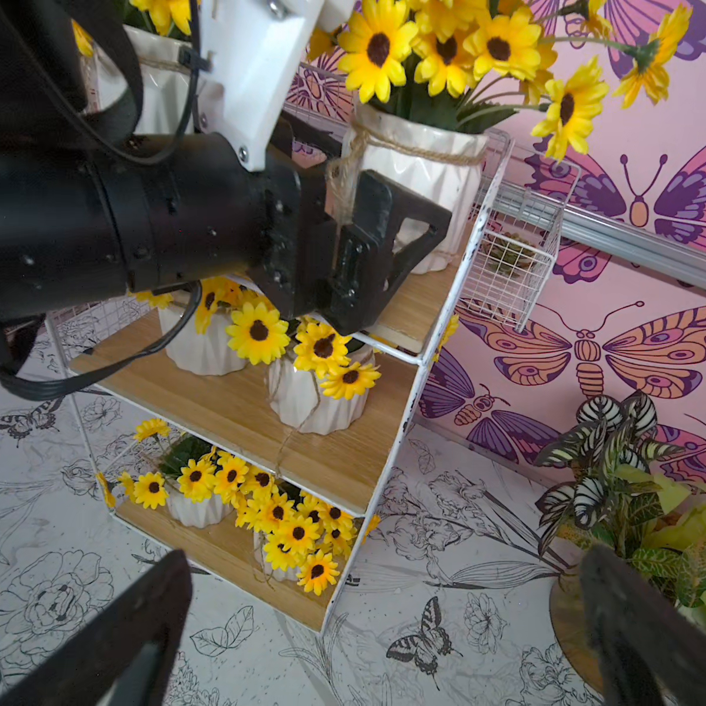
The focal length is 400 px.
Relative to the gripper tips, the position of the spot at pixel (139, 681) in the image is lower.
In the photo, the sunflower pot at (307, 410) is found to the left of the gripper.
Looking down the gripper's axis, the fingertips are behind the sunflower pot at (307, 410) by 21 centimetres.
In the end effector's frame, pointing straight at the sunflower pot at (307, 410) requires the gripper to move down.
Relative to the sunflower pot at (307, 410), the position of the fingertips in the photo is lower.
